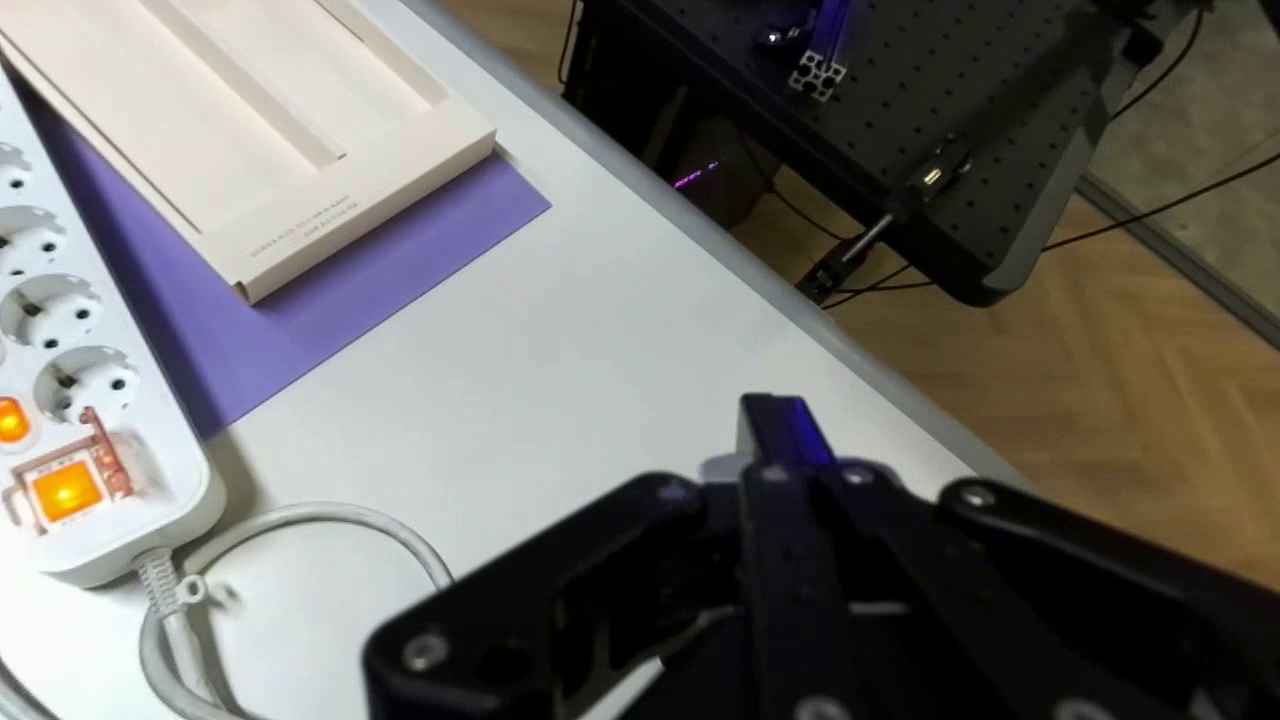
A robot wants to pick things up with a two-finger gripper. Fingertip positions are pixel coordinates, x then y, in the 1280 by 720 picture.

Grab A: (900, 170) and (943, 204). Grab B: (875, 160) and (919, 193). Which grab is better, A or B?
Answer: A

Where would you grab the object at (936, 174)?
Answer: [[911, 164], [949, 196]]

